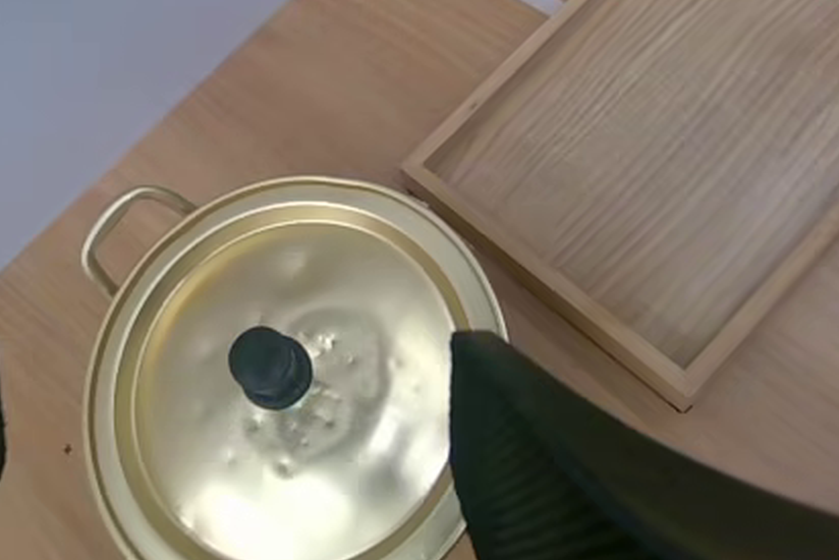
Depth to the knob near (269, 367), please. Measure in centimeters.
Looks like 27.4 cm.

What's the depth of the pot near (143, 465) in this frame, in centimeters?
30.4 cm, roughly.

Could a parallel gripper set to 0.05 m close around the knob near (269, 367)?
Yes.

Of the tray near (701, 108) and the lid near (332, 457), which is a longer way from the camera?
The more distant is the tray.

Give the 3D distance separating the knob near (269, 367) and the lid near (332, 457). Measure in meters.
Best guess: 0.041 m.

